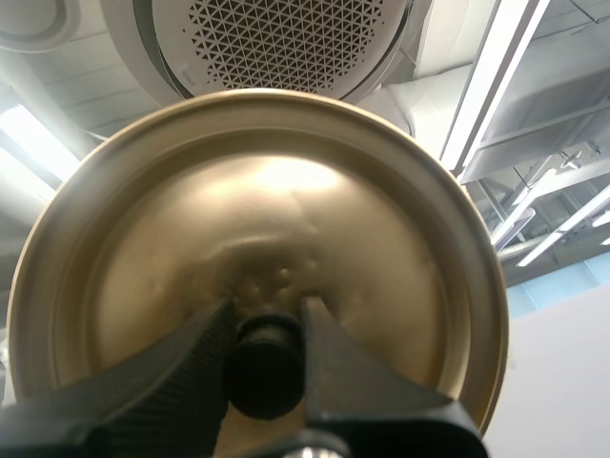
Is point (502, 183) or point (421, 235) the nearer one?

point (421, 235)

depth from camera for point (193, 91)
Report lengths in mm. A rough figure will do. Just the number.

1103

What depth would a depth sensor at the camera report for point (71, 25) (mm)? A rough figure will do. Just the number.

957

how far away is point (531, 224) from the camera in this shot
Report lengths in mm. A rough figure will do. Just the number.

5743

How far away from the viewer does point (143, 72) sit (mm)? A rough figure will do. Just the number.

1015

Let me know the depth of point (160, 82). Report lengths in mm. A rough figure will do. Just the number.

1056

